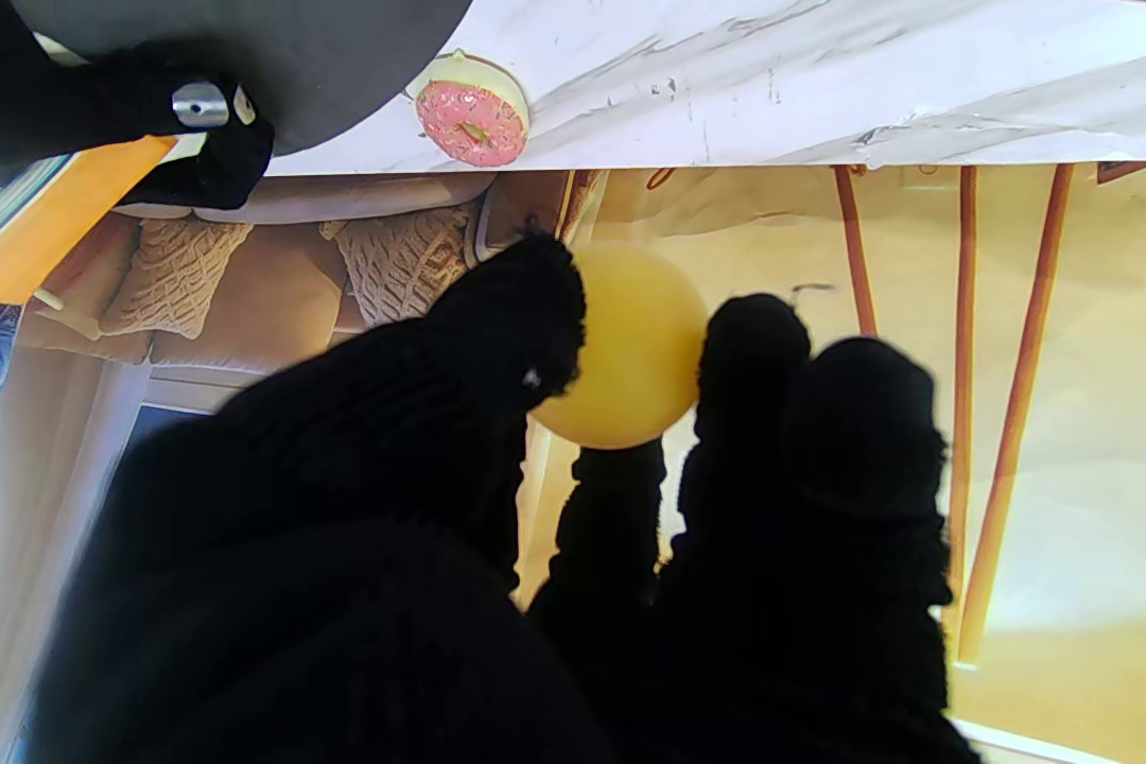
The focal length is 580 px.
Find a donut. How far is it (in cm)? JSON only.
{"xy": [467, 102], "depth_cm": 39.6}
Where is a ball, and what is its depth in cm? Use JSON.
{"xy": [627, 396], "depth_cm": 11.6}
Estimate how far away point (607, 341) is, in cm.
11.3
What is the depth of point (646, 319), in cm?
11.4
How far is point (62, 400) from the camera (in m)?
0.855
